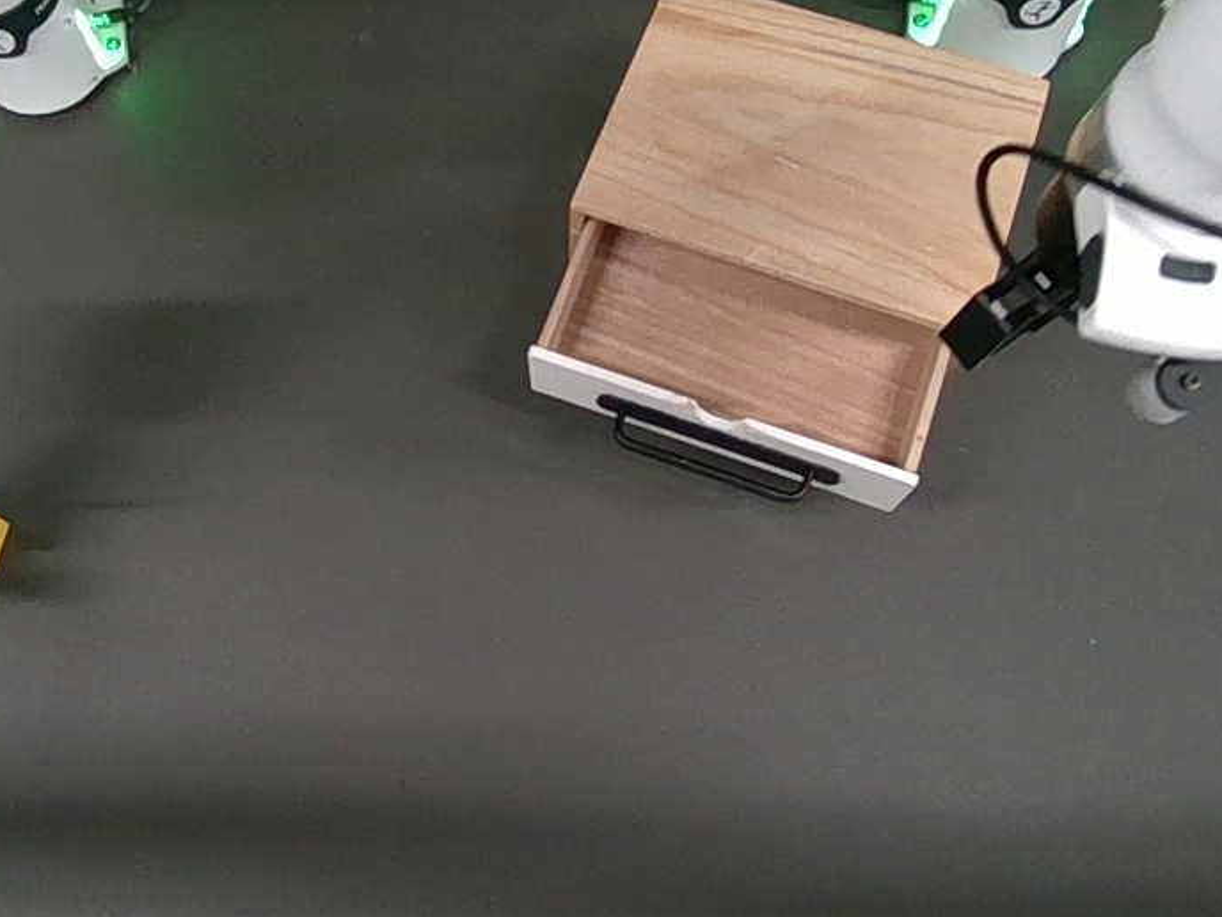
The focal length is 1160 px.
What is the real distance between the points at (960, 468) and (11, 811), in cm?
90.8
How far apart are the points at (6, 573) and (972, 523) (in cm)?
89.5
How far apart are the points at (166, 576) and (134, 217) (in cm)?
39.2
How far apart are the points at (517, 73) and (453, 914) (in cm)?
84.2
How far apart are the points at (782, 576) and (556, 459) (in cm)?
23.4
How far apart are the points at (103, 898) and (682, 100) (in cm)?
83.8
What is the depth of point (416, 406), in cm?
113.2
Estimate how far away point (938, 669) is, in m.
1.019
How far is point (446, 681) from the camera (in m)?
1.037
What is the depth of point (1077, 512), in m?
1.062
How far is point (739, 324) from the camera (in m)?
1.005
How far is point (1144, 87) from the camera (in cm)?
44.5
